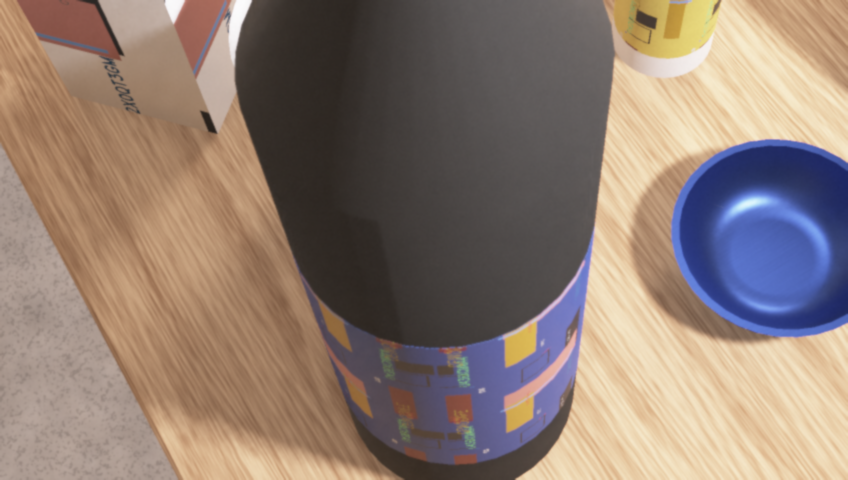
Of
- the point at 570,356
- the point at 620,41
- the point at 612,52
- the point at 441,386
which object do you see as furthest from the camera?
the point at 620,41

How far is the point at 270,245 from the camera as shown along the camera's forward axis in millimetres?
553

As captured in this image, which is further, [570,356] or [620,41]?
[620,41]

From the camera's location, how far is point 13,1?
24.10 inches

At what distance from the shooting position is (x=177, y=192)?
0.566 metres

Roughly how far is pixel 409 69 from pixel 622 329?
27.8 centimetres

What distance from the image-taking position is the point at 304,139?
0.292m

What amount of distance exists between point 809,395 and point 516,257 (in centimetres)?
23.3

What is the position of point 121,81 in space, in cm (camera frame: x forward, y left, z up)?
(55.9, 12.5, 6.5)

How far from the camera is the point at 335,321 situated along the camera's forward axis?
1.238 feet

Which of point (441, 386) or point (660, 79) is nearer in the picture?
point (441, 386)

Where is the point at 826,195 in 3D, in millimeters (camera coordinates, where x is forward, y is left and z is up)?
(535, -159, 18)

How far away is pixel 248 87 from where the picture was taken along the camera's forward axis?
0.999ft

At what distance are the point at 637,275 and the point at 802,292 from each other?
2.50 inches

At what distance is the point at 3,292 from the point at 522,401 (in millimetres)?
1230

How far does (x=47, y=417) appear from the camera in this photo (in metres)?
1.478

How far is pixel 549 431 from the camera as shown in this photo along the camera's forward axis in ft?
1.585
